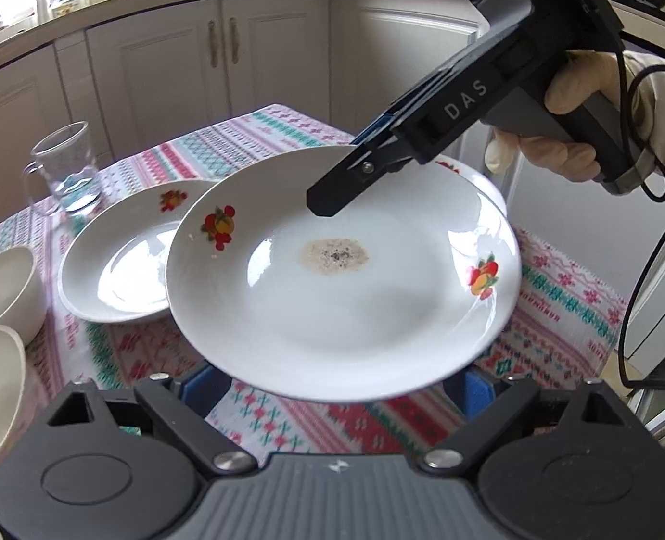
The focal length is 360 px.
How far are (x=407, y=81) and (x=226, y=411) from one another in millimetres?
944

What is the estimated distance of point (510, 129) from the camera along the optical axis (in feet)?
0.538

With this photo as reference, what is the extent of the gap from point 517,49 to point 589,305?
223mm

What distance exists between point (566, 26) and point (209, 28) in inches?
39.02

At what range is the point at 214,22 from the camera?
0.783 m

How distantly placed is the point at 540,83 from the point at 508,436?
0.159m

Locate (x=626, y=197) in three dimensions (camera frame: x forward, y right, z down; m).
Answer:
(0.547, 0.605, -0.153)

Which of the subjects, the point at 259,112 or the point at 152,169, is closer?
the point at 152,169

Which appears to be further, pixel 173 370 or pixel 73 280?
pixel 73 280

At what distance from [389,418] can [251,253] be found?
12.2cm

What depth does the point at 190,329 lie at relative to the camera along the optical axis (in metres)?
0.131

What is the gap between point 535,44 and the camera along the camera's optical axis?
0.356 ft

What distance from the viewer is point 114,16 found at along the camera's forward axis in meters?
0.585

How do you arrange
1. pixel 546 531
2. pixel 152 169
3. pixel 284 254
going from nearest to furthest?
pixel 546 531
pixel 284 254
pixel 152 169

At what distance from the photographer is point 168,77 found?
0.813m

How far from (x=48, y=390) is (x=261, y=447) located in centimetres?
17.8

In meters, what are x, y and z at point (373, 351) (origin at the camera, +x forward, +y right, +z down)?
(0.152, 0.017, 0.035)

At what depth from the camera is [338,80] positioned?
1.094 meters

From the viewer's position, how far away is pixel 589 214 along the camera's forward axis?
0.641m

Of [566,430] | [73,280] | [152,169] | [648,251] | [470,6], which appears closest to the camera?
[566,430]

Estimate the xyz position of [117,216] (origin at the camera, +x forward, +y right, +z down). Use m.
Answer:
(0.311, -0.216, -0.054)

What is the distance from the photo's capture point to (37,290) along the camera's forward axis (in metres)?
0.229

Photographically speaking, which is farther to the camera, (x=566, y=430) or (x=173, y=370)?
(x=173, y=370)
